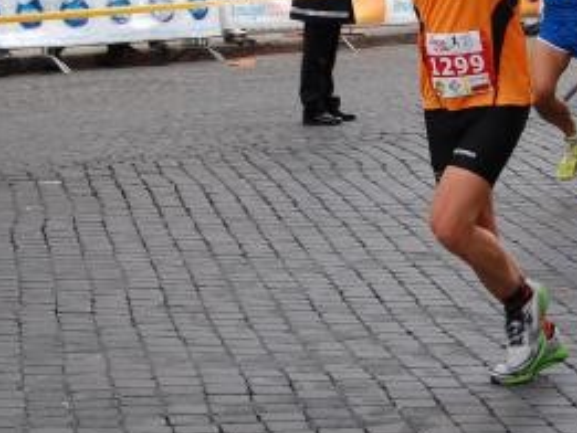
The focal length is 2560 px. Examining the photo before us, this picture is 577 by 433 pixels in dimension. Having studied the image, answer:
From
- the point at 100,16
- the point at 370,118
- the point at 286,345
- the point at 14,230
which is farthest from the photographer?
the point at 100,16

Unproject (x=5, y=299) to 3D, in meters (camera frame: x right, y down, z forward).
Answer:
(-1.12, 0.33, 10.22)

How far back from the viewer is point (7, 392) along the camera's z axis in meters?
8.29

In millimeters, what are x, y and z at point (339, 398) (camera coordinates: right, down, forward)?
(161, 576, 8119)

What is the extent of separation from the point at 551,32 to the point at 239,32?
1367 cm

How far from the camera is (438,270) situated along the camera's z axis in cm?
1081

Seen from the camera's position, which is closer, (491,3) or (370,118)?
(491,3)

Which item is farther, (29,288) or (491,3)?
(29,288)

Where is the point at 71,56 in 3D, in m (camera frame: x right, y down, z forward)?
(-2.22, -1.64, 26.27)

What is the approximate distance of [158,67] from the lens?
25.6m

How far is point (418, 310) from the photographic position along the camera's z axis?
32.2 ft

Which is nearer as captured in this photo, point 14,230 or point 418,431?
point 418,431

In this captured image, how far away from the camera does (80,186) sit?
1411cm

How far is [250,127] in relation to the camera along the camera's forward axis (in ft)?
58.6

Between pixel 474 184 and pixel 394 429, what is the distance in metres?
1.13

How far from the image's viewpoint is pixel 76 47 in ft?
83.3

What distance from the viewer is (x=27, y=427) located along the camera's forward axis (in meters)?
7.73

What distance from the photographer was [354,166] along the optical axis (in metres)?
14.9

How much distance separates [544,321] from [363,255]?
2905mm

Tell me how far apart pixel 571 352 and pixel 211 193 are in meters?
5.00

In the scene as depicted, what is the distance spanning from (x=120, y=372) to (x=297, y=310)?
1.38 meters

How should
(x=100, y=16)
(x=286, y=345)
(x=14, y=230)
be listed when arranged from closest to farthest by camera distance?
(x=286, y=345) → (x=14, y=230) → (x=100, y=16)

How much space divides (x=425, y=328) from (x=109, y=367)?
4.38 ft
